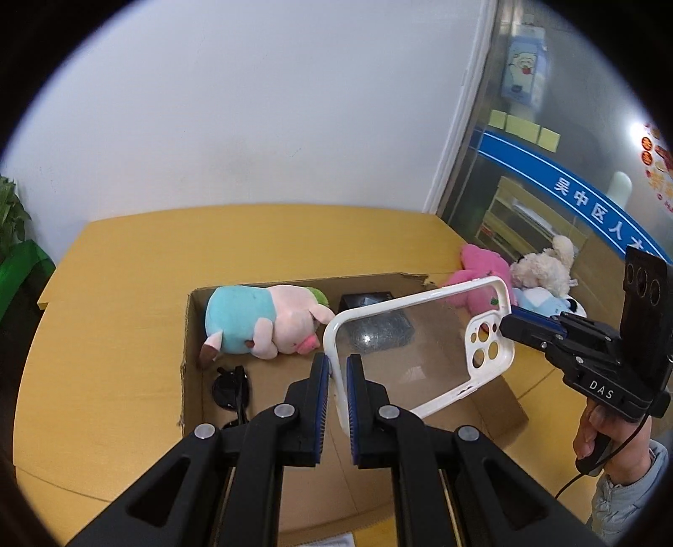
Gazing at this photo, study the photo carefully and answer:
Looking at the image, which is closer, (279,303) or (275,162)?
(279,303)

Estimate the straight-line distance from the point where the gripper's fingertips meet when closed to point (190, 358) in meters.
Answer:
0.218

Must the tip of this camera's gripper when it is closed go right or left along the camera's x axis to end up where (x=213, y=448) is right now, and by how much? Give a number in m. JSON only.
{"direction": "left", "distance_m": 0.035}

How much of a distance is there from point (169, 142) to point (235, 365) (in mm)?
565

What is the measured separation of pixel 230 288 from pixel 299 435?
267 millimetres

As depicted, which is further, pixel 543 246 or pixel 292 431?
pixel 543 246

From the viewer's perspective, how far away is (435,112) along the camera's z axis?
63.5 cm

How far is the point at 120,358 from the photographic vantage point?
0.277 m

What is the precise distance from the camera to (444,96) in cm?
59.8

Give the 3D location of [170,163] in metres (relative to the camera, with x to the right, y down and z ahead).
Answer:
(-0.429, -0.329, 0.498)

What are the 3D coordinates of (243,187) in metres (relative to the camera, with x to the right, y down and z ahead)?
(-0.258, -0.286, 0.638)

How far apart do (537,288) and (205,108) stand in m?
0.913

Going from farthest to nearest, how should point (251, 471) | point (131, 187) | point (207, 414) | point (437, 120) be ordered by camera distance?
point (437, 120)
point (131, 187)
point (207, 414)
point (251, 471)

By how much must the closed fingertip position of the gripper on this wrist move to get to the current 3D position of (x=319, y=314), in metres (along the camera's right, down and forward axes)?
(-0.022, -0.003, 0.211)

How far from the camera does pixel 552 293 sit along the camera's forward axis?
1.560 feet

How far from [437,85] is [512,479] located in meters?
0.908

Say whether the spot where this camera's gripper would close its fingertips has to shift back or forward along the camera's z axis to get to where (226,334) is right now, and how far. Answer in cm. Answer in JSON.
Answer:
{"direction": "forward", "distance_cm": 15.3}

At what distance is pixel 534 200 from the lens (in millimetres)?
581

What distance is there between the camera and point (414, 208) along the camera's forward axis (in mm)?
890

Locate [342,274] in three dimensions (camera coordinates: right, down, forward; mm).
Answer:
(12, -33, 529)

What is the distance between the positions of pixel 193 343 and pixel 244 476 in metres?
0.280

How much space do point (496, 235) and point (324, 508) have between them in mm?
876

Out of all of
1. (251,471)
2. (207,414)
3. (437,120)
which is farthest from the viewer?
(437,120)

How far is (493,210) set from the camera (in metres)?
0.723

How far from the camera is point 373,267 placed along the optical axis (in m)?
0.572

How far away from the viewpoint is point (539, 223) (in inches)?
23.16
